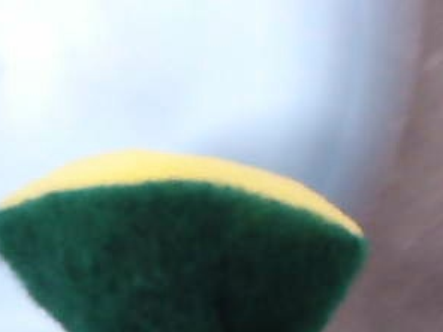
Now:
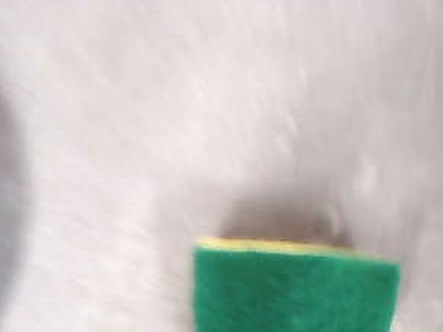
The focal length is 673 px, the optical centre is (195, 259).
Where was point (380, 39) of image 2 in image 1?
out of view
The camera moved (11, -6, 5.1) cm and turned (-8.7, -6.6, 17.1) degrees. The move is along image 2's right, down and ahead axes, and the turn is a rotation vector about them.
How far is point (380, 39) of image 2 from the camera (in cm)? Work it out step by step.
Same point in image 1: out of view, so can't triangulate
Depth ≈ 25.4 cm
